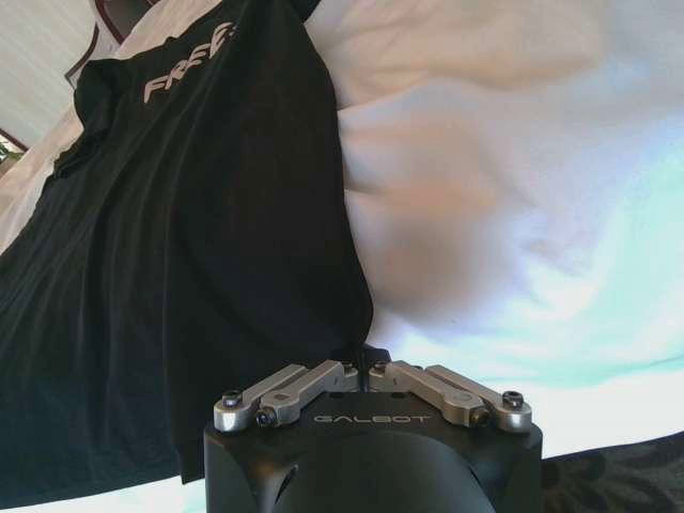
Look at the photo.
Operator: Tell me the distance from the viewpoint to the point at (258, 319).
A: 22.0 cm B: 12.1 cm C: 6.6 cm D: 3.6 cm
Robot: A
Operator: Estimate how far from the lens the point at (89, 180) is.
A: 46.2 cm B: 73.9 cm C: 28.9 cm
Robot: A
Operator: How far off is the point at (547, 161) from whoever took this picture?
A: 11.7 cm B: 17.0 cm
Robot: B
Operator: Estimate the distance from the camera to the point at (228, 125).
A: 13.9 cm B: 9.9 cm C: 19.7 cm D: 27.8 cm
Robot: D
Operator: Estimate how far from the lens the point at (494, 140) is.
A: 9.0 cm B: 18.4 cm
Robot: B
